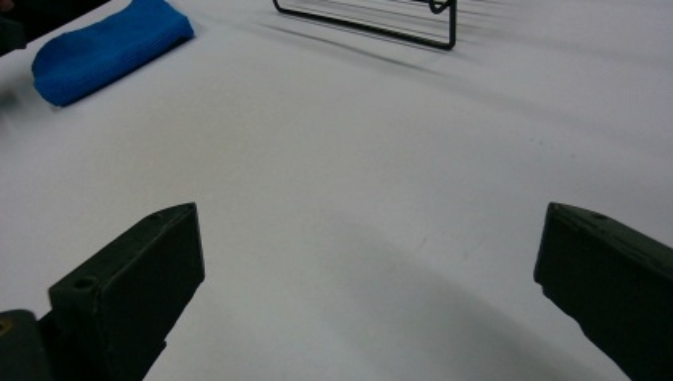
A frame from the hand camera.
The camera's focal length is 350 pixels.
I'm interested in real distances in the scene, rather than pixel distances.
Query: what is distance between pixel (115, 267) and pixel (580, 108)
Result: 8.4 inches.
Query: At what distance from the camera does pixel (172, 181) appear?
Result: 8.7 inches.
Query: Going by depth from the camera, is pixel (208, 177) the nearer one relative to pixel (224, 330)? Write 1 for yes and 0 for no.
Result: 0
